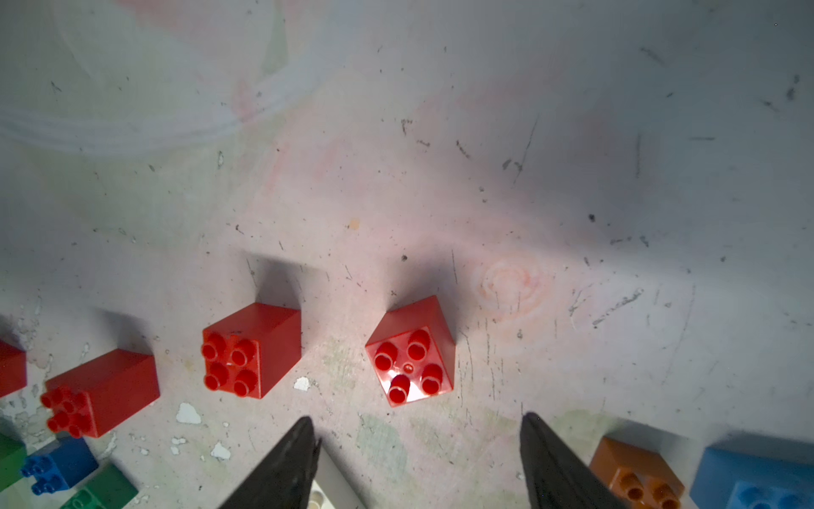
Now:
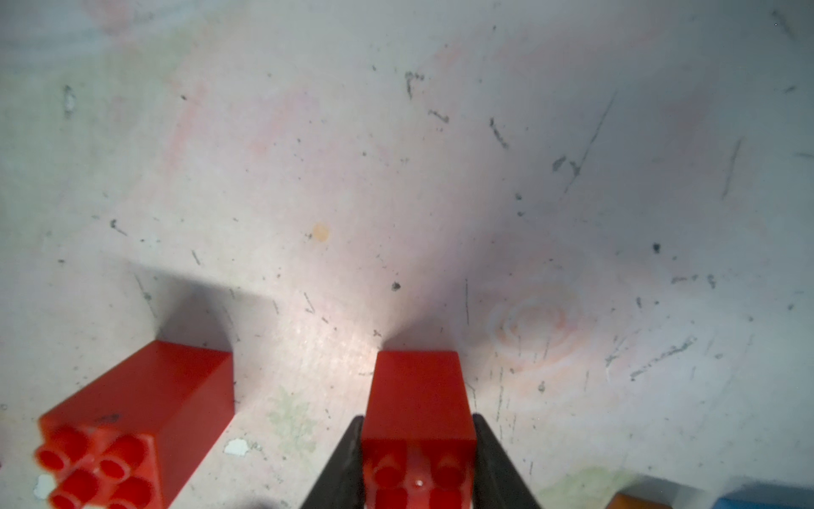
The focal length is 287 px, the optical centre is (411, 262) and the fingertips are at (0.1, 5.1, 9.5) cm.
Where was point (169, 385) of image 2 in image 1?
[265, 321]
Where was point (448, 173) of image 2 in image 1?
[432, 178]
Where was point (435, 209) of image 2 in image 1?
[426, 203]
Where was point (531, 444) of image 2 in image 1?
[518, 386]
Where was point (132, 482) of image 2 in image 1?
[246, 372]
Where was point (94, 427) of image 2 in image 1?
[229, 335]
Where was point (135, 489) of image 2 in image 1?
[247, 376]
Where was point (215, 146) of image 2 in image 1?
[293, 176]
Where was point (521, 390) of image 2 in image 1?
[503, 337]
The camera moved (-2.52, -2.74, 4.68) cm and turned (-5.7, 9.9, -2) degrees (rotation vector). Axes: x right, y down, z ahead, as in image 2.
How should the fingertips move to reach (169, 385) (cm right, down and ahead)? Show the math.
Same point in image 1: (265, 321)
Lens distortion: small
Corrected for the turn = (265, 321) rotated by (5.7, -9.9, 2) degrees = (197, 290)
Disparity in y = 290 - 385 = -95 px
Pixels from centre = 290 - 262 = 28 px
Depth = (focal length * move down - pixels from centre * move ahead) / disparity = (287 * (-2.74) - 28 * 4.68) / (-95) = (-786.38 - 131.04) / (-95) = -917.42 / (-95) = 9.7 cm
Right of the camera: about -8.2 cm
Down from the camera: about 3.9 cm
From the fingertips = (right, down, depth) - fingertips = (-8.2, 3.9, 9.7) - (0.1, 5.1, 9.5) = (-8.3, -1.2, 0.2) cm
Between the fingers? no
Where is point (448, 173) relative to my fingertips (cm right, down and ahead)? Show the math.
Same point in image 1: (432, 178)
Lens distortion: small
Corrected for the turn = (432, 178) rotated by (5.7, -9.9, 2) degrees = (386, 146)
Disparity in x = 386 - 448 = -62 px
Pixels from centre = 386 - 411 = -25 px
Depth = (focal length * move right - pixels from centre * move ahead) / disparity = (287 * (-2.52) - (-25) * 4.68) / (-62) = (-723.24 - (-117)) / (-62) = -606.24 / (-62) = 9.8 cm
Right of the camera: about 1.3 cm
Down from the camera: about -2.8 cm
From the fingertips = (right, down, depth) - fingertips = (1.3, -2.8, 9.8) - (0.1, 5.1, 9.5) = (1.2, -7.9, 0.3) cm
Between the fingers? no
